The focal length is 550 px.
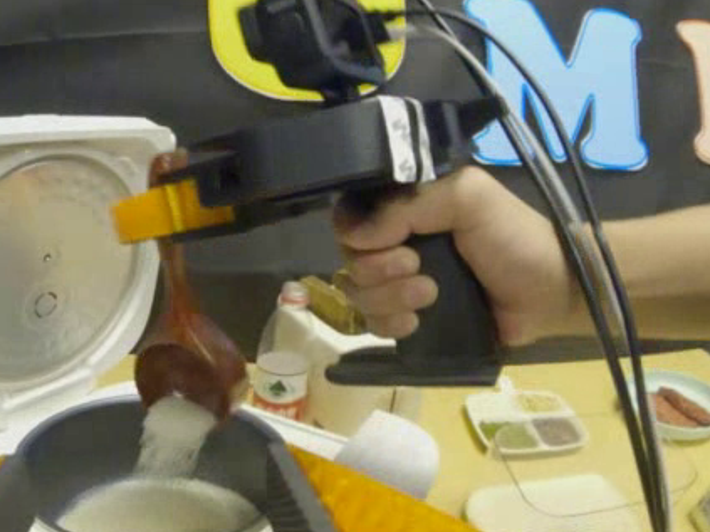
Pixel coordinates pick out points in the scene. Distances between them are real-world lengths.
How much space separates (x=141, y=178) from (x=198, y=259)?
42.6 cm

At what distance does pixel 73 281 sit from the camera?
1.295ft

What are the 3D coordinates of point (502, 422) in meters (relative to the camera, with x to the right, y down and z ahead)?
(0.244, 0.262, 0.776)

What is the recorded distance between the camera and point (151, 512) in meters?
0.439

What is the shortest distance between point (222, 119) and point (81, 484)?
608mm

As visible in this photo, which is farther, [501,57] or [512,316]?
[501,57]

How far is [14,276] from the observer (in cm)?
32.8

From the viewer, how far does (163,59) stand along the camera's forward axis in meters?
0.726

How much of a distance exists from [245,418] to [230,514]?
114 millimetres

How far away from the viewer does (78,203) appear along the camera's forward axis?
0.363m

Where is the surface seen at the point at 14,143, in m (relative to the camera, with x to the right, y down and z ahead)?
(-0.209, -0.089, 0.277)

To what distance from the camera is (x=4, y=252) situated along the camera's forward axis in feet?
1.015

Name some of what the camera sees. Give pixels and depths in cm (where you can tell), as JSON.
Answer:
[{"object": "red label", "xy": [274, 380], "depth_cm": 64.9}, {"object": "dark brown wooden spoon", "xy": [183, 338]}, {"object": "grey metal inner pot", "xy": [96, 447], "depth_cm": 43.1}]

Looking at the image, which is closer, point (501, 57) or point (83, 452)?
point (83, 452)

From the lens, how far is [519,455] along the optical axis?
0.692m

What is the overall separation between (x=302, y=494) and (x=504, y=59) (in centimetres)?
88.1

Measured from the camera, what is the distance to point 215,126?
2.524 ft

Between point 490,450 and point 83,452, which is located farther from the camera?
point 490,450
